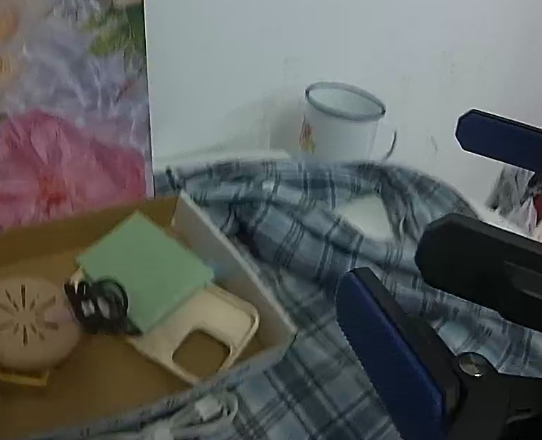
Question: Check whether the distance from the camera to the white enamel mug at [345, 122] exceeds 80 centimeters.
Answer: no

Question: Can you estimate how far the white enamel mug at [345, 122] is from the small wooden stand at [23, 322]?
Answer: approx. 39.8 centimeters

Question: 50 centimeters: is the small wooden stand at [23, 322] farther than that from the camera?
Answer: no

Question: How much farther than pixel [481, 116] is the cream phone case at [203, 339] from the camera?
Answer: approx. 15.1 centimeters

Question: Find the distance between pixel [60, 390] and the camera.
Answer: approx. 26.5 centimeters

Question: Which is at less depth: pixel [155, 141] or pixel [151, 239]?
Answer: pixel [151, 239]

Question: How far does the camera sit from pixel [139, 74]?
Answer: approx. 37.6 centimeters

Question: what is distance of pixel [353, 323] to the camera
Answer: approx. 11.4 centimeters

